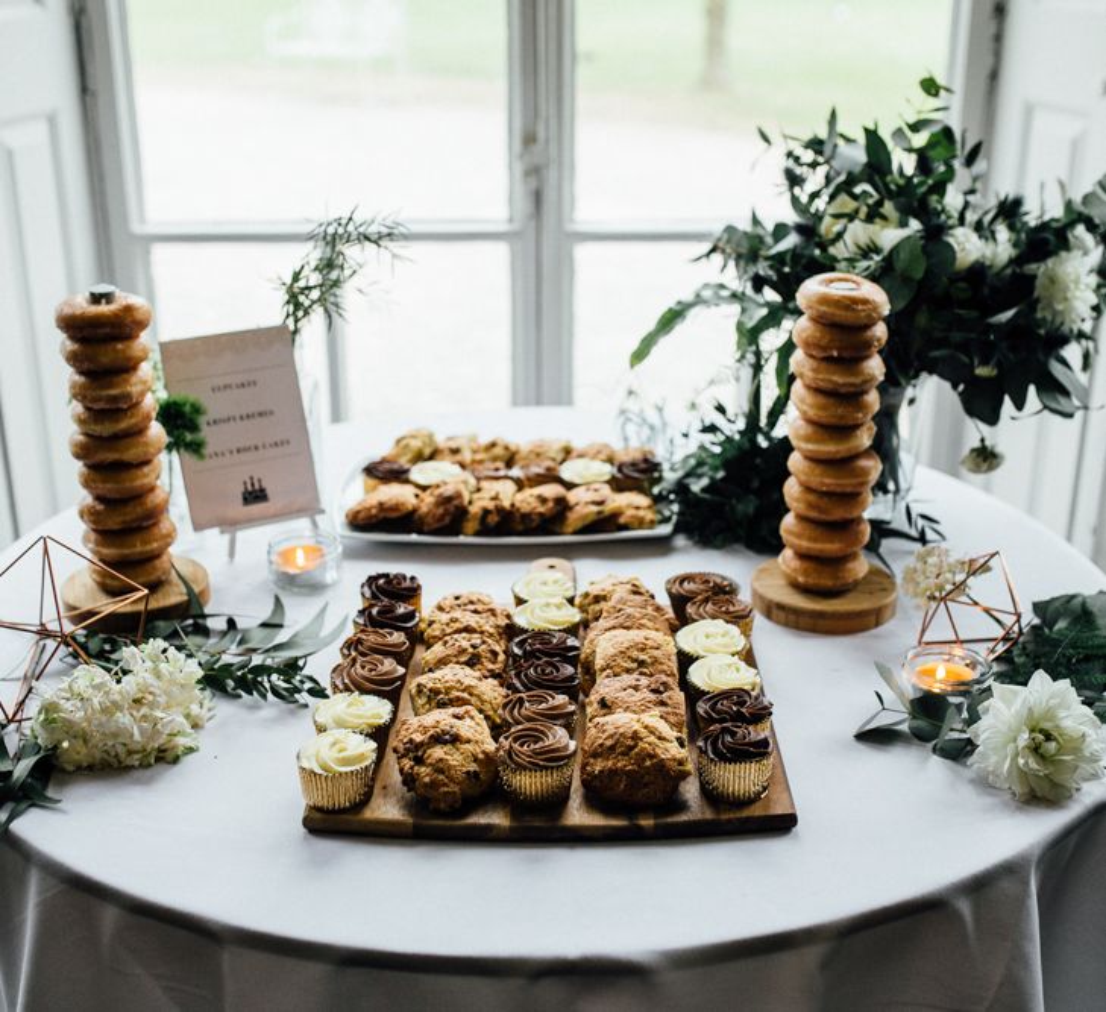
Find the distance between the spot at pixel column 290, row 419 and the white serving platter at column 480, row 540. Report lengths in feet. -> 0.8ft
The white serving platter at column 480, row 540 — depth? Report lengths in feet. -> 6.8ft
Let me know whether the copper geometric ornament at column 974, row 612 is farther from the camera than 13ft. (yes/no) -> no
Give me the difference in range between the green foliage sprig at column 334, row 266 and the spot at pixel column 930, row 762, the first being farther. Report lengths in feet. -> 1.0ft
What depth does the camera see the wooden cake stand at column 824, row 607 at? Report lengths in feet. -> 6.2ft
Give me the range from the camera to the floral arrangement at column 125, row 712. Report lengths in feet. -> 5.5ft
